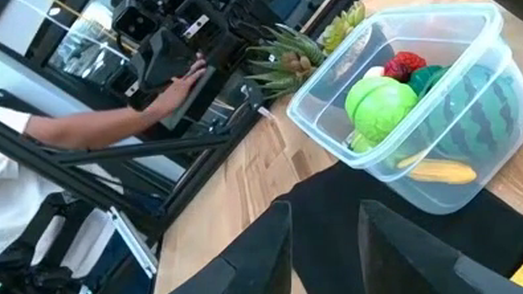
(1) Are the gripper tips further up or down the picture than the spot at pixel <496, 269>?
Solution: Up
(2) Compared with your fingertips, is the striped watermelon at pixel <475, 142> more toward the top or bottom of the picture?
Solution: Top
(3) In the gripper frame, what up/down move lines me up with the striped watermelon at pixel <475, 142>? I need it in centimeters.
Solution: down by 3.1
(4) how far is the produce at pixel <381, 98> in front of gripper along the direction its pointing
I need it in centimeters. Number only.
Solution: 19.1
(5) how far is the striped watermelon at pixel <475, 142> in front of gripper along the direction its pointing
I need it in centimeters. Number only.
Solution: 13.9
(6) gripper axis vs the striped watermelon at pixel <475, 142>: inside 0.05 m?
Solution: No
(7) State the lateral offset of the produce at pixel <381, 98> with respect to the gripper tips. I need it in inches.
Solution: right by 2.1
